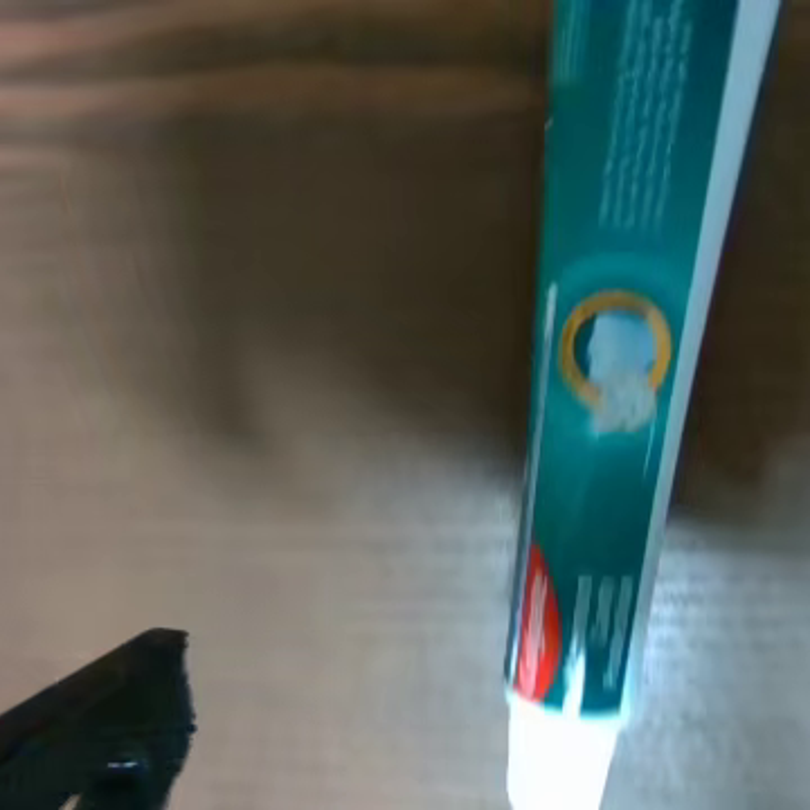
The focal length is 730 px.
> If I poke the teal toothpaste tube seen at (658, 59) on its left side, will it slide toward the centre of the photo?
no
> For the teal toothpaste tube seen at (658, 59) to come early in a sideways sweep across the picture, which side should the sweep start on, right or left?
right
